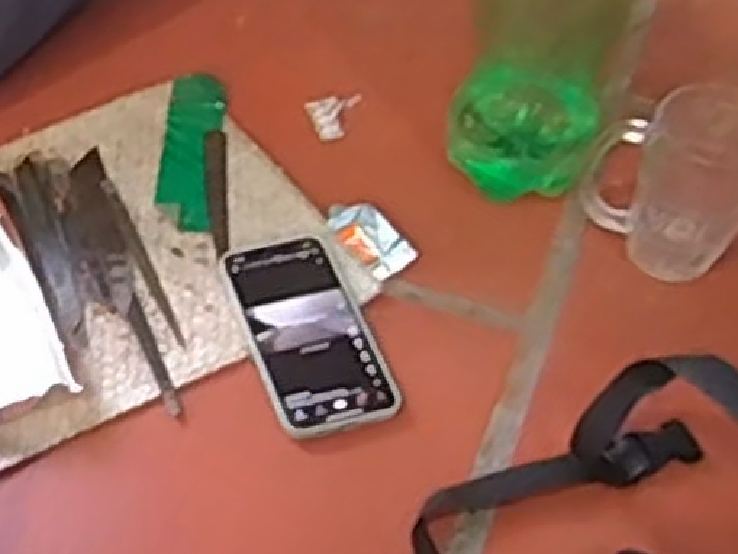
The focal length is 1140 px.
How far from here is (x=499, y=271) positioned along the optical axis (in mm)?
851

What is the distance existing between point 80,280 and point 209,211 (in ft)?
0.388

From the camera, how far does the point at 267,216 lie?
0.857m

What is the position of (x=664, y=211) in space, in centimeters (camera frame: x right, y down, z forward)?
(19.7, -4.3, 83.1)

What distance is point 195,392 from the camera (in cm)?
74.4

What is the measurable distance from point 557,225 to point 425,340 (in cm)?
15.4

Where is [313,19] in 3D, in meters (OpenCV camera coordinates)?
(-0.052, -0.224, 1.032)

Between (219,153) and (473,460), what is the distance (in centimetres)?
32.8

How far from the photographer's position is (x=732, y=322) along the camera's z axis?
836 mm

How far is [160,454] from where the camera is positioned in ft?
2.328

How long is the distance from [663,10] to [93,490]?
2.152 ft

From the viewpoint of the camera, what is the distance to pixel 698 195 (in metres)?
0.818

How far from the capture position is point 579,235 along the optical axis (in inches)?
34.56

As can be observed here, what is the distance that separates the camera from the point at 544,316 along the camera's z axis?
2.708 ft

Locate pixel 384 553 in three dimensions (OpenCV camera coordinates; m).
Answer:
(0.008, 0.163, 0.674)

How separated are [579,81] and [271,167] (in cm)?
23.6

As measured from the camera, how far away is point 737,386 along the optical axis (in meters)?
0.630
